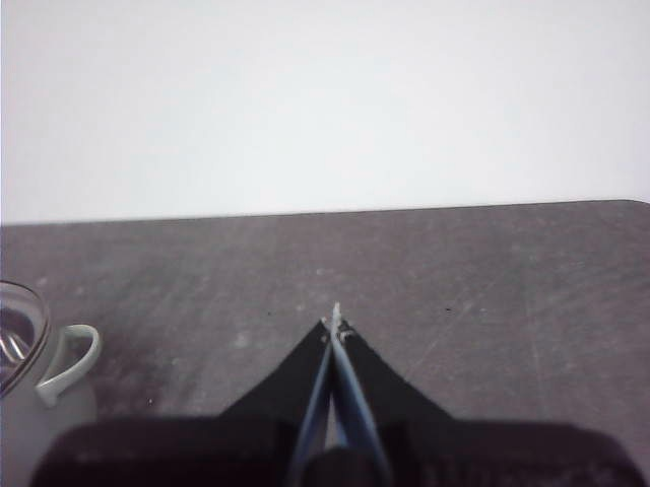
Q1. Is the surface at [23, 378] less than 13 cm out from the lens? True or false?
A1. False

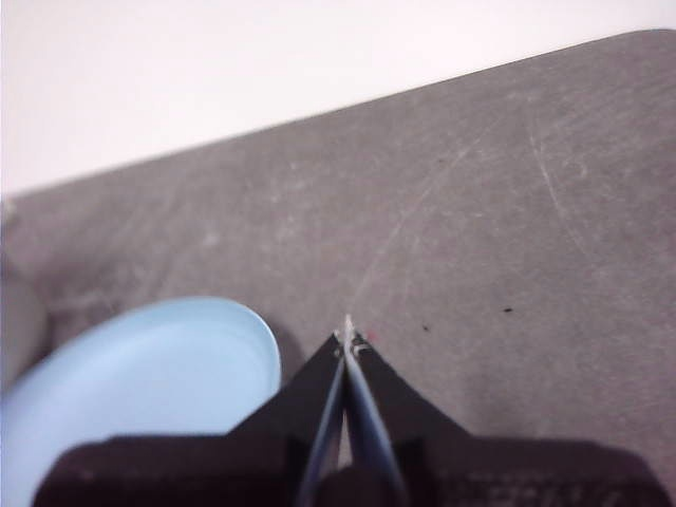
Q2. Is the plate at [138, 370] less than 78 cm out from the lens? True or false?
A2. True

